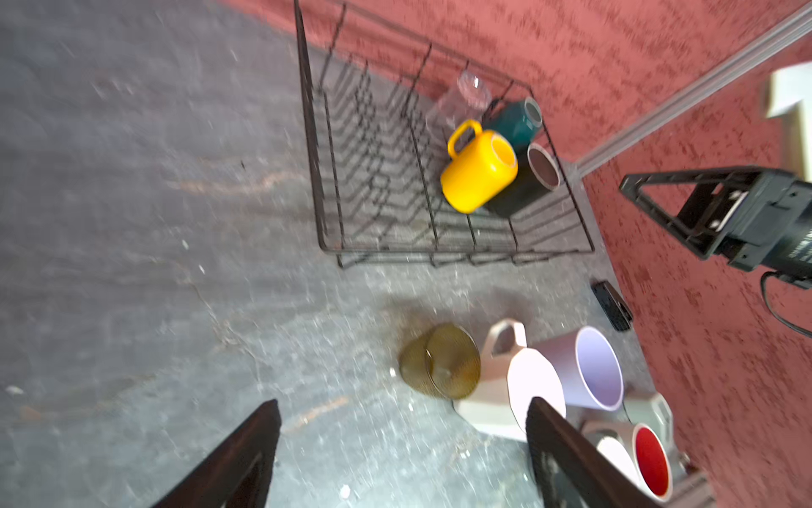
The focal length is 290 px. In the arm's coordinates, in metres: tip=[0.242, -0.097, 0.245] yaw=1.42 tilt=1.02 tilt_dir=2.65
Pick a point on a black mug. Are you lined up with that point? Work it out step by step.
Black mug: pixel (537, 180)
Going straight down, the gripper lands at: (284, 410)
Offset right in the picture ≈ 0.307 m
Offset up in the picture ≈ 0.294 m
Picture right, in the arm's axes = (cos(yaw), sin(yaw)) = (cos(1.42), sin(1.42)) = (0.150, 0.989)
Picture up, in the arm's axes = (-sin(yaw), cos(yaw)) = (-0.989, 0.150)
Move = offset right · picture right + offset up · picture up = 0.307 · (0.150, 0.989) + 0.294 · (-0.989, 0.150) = (-0.245, 0.348) m
Target = tip + move = (0.242, -0.097) + (-0.245, 0.348) = (-0.003, 0.251) m
Distance to move = √((-0.245)² + 0.348²) = 0.426 m
Lined up (within 0.02 m)? 0.426 ≥ 0.02, so no
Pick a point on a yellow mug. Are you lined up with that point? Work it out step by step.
Yellow mug: pixel (480, 172)
Going straight down, the gripper lands at: (284, 410)
Offset right in the picture ≈ 0.205 m
Offset up in the picture ≈ 0.283 m
Picture right, in the arm's axes = (cos(yaw), sin(yaw)) = (cos(1.42), sin(1.42)) = (0.150, 0.989)
Picture up, in the arm's axes = (-sin(yaw), cos(yaw)) = (-0.989, 0.150)
Move = offset right · picture right + offset up · picture up = 0.205 · (0.150, 0.989) + 0.283 · (-0.989, 0.150) = (-0.249, 0.245) m
Target = tip + move = (0.242, -0.097) + (-0.249, 0.245) = (-0.007, 0.148) m
Distance to move = √((-0.249)² + 0.245²) = 0.349 m
Lined up (within 0.02 m)? 0.349 ≥ 0.02, so no
